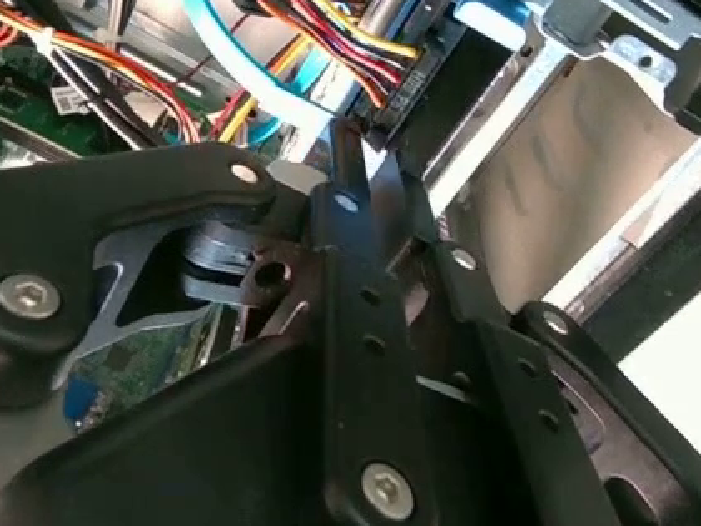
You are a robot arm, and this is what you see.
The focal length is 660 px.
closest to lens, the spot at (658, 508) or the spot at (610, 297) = the spot at (658, 508)
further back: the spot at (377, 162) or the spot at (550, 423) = the spot at (377, 162)
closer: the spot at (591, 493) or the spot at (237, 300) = the spot at (591, 493)
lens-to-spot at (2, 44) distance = 273 millimeters
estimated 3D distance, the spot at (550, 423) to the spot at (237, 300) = 53 millimeters
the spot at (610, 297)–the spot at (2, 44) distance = 262 millimeters
